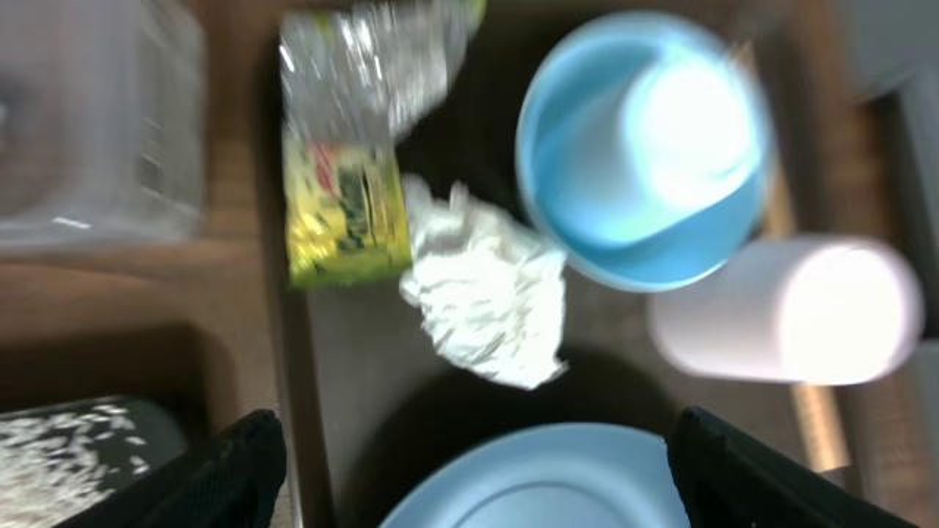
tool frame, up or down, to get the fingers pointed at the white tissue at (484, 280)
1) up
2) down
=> 2)
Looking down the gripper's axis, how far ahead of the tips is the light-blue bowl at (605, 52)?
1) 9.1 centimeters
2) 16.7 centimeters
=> 2)
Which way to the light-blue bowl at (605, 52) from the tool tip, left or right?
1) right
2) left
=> 1)
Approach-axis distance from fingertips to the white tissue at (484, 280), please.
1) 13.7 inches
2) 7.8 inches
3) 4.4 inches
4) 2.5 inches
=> 3)
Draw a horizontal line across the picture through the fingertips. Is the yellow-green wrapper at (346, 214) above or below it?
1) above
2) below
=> 1)
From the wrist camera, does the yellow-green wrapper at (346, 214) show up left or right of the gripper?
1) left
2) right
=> 1)
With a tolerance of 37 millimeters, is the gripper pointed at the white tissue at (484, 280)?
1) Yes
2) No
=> 1)
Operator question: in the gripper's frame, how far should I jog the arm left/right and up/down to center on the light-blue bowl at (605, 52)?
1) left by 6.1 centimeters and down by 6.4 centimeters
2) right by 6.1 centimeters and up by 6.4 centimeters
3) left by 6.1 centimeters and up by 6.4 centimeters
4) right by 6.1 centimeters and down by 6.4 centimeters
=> 2)
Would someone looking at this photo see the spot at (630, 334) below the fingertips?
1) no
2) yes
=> 1)
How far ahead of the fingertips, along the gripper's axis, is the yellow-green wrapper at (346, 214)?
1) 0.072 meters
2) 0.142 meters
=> 2)
